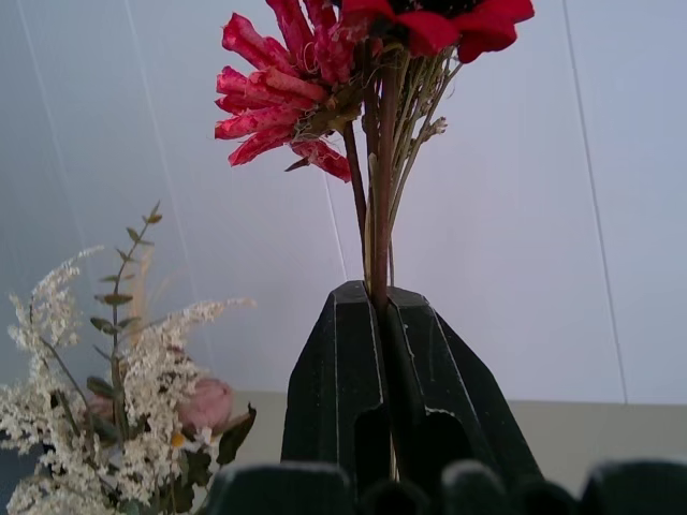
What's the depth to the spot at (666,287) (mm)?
Depth: 524 mm.

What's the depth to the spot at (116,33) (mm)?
Depth: 770 mm.

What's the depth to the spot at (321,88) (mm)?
Depth: 90 mm.

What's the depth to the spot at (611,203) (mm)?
Depth: 534 mm.

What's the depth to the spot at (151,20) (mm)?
Depth: 731 mm.

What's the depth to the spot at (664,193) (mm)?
Depth: 506 mm.

